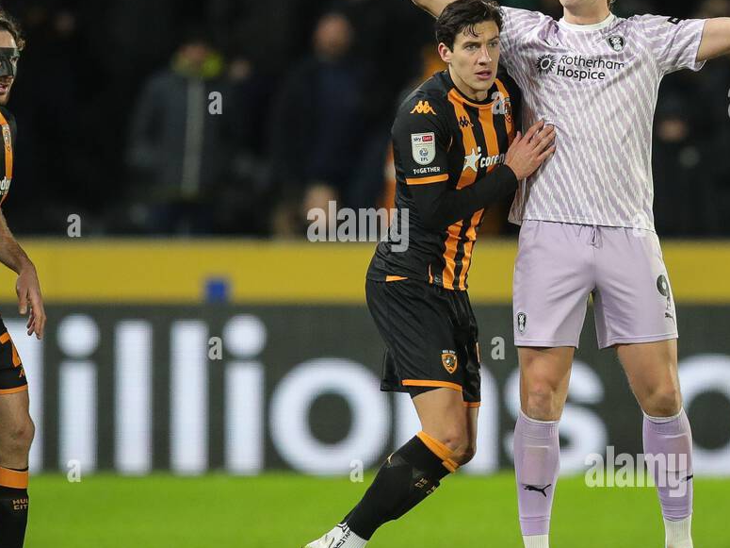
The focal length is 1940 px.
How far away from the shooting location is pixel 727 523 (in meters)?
10.1

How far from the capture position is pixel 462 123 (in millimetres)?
7196

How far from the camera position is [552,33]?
732 cm

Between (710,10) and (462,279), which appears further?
(710,10)

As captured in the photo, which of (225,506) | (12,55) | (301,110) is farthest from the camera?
(301,110)

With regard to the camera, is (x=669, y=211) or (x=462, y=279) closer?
(x=462, y=279)

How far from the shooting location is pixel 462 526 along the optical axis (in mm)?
10121

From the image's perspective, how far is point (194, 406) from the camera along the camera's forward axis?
39.0 feet

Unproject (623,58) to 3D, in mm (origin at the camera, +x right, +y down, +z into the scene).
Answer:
(965, -806, 7248)

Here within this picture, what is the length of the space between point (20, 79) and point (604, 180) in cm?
688

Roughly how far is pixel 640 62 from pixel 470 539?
3.22 metres

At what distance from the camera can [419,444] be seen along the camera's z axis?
7154mm

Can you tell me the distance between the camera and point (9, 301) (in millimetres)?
11906

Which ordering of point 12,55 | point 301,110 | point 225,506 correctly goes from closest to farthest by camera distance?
point 12,55
point 225,506
point 301,110

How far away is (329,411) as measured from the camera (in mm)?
11891

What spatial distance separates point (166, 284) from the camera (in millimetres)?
12363

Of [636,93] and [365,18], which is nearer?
[636,93]

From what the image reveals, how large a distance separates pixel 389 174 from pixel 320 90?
79 centimetres

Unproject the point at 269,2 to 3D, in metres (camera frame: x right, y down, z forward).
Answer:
(-0.66, -1.88, 13.44)

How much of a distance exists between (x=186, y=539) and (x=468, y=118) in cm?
329

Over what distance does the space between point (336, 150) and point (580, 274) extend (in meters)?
5.91

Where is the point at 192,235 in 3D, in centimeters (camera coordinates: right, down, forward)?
(-115, -26, 1296)

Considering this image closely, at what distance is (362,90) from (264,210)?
1.04 m
